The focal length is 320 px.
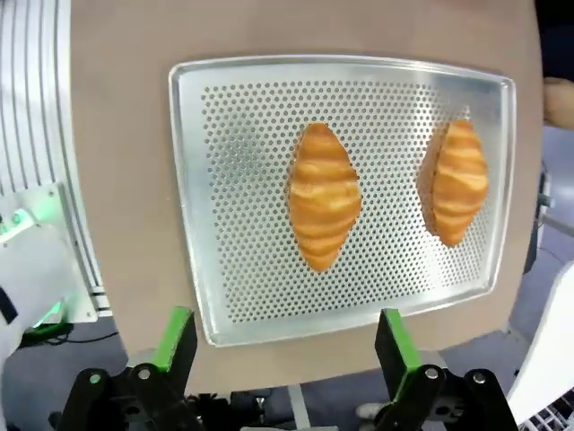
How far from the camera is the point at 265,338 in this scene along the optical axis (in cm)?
36.6

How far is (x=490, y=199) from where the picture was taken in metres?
0.371

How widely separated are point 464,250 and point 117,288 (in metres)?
0.435

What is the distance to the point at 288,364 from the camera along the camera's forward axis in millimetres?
400

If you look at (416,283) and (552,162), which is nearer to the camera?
(416,283)

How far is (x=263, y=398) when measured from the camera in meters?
1.584

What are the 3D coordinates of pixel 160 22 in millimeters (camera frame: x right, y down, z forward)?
(-122, -191, 254)

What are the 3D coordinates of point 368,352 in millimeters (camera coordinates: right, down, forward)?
(111, 180, 416)

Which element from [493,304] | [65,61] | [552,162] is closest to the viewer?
[65,61]

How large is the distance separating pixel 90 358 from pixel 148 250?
1.541 metres

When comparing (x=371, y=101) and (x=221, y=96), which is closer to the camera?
(x=221, y=96)

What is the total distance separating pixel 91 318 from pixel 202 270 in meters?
0.296

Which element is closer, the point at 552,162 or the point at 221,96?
the point at 221,96

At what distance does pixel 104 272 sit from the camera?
0.320m

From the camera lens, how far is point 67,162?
0.400 m

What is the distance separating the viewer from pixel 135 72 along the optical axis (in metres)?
0.265

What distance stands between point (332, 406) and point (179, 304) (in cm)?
173.0

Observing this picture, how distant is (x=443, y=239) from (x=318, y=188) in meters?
0.174

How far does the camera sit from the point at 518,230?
15.74 inches

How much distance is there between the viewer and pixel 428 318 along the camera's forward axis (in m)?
0.415

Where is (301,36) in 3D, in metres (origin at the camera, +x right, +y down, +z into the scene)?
(0.014, -0.181, 0.281)

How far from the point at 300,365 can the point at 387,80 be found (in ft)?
1.193

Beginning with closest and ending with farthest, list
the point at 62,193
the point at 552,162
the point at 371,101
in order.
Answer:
the point at 371,101 → the point at 62,193 → the point at 552,162
